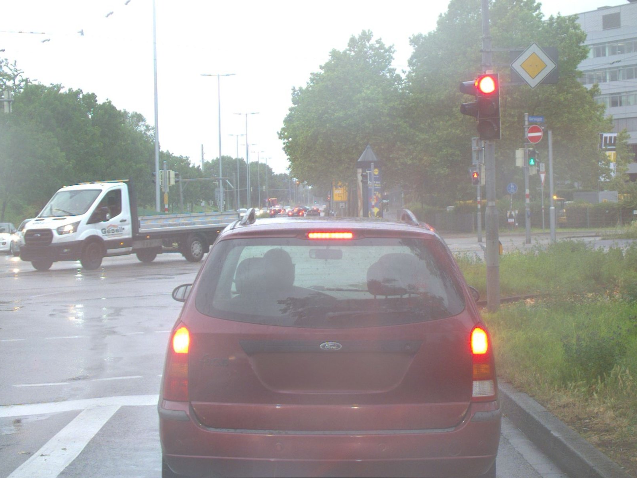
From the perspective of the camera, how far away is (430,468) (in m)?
6.02

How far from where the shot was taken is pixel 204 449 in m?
6.06

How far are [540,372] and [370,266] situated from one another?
518 centimetres

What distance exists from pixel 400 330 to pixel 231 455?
0.93m

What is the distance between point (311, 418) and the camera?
240 inches

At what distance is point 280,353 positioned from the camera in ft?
19.9

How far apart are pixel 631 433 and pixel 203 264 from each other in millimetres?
3481

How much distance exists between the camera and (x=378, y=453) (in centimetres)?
600

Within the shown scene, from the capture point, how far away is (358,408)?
20.0 ft

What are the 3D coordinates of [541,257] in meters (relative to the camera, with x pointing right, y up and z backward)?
(3.91, -0.31, -23.91)

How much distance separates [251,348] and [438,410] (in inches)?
34.7

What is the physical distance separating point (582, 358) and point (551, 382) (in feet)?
1.34

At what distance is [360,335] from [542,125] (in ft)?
129

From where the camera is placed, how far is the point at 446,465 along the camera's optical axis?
6023mm

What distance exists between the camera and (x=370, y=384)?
20.0ft

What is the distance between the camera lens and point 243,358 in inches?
241

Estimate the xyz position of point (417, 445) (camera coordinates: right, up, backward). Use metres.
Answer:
(0.44, -0.91, -6.06)

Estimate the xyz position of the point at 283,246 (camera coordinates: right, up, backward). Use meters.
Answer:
(-0.16, -0.03, -6.27)
